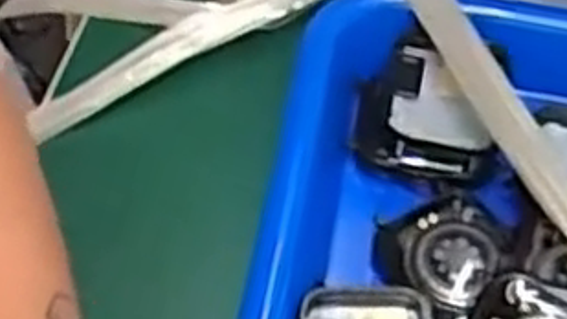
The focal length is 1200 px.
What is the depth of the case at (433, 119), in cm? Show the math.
Edges: (420, 35), (420, 179)
True size ≈ 4.5 cm
Apparent size = 179 − 35 = 144 px
Depth = focal length × true size ÷ apparent size = 1200 × 4.5 ÷ 144 = 37.5 cm
